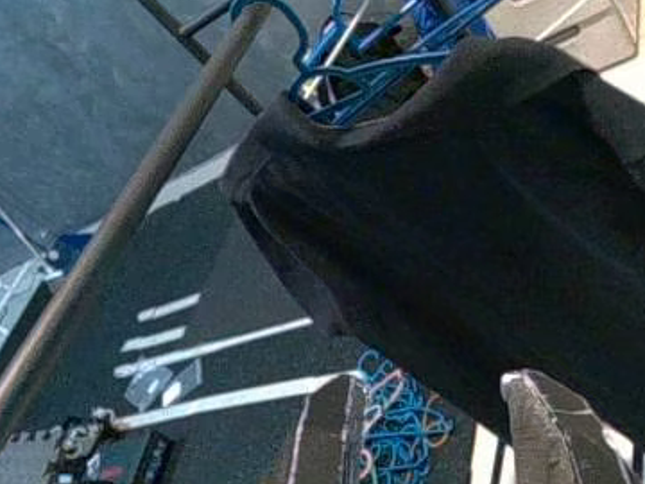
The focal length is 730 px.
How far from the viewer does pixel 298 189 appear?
0.594 metres

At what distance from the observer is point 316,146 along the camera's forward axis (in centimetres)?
55.4

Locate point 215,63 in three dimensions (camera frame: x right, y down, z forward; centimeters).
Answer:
(-6.7, -11.3, 48.5)

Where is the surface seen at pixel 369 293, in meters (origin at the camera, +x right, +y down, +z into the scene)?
(0.043, 0.046, 0.648)

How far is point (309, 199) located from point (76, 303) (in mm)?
263

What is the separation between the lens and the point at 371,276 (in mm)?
643

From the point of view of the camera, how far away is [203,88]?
0.475 m

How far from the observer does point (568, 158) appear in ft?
1.770

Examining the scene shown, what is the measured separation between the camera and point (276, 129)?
0.572 m

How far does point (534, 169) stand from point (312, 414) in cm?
48.3

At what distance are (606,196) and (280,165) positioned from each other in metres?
0.258

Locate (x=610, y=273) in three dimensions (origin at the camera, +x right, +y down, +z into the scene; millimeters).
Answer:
(242, 26, 592)

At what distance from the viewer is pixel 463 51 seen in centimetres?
49.6

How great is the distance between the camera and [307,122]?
562mm

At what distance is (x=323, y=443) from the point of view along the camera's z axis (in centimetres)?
8.7
